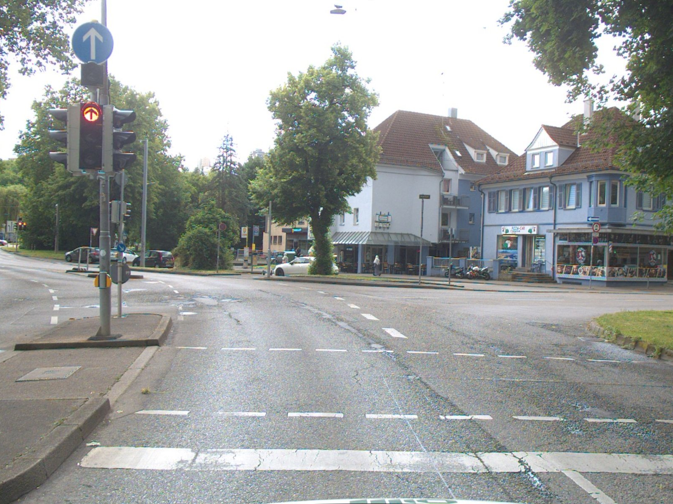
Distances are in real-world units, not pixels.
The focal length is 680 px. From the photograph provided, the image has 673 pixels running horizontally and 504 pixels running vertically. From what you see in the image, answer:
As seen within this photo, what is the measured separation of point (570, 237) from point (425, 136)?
20252 millimetres

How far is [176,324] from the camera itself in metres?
13.5

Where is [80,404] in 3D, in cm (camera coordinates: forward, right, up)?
(601, -222, -126)

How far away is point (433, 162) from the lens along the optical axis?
59.2 meters

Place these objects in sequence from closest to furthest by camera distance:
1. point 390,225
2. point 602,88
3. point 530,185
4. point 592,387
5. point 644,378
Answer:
point 592,387 → point 644,378 → point 602,88 → point 530,185 → point 390,225

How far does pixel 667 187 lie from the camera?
15.4 m

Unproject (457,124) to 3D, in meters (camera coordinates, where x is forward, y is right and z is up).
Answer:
(65.68, 11.79, 11.83)

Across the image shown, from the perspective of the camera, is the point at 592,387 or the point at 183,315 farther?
the point at 183,315

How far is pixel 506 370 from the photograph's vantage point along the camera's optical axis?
9.00m

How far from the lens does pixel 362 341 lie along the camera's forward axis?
37.3 ft

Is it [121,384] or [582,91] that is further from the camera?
[582,91]

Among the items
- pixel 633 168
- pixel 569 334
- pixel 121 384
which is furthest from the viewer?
pixel 633 168

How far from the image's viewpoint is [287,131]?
37.0m

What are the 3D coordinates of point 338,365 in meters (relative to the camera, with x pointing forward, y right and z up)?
(9.00, 0.03, -1.43)

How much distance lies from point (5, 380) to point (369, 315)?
9.47 meters

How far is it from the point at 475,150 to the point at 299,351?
54.2 m

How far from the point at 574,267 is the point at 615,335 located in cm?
3379

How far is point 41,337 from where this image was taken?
1112 centimetres

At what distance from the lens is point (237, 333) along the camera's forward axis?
12277 mm

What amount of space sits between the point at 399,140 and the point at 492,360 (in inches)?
2033

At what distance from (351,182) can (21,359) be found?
30.2 m

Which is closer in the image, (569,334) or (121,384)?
(121,384)

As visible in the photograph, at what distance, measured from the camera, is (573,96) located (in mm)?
18276
